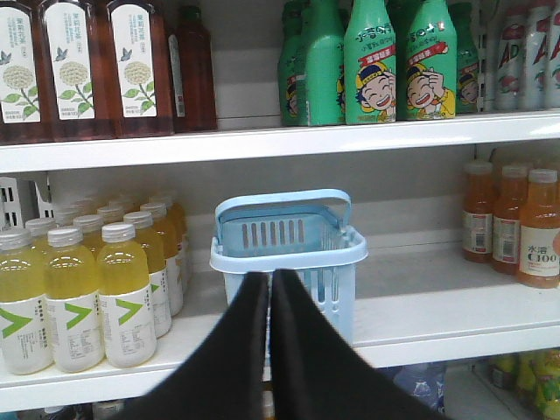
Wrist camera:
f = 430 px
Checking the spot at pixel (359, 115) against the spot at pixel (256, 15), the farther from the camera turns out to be the spot at pixel (256, 15).
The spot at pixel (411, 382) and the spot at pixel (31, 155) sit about 64.2 centimeters from each other.
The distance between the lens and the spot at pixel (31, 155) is 48.6 centimeters.
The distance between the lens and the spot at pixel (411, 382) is 70.2 centimeters.
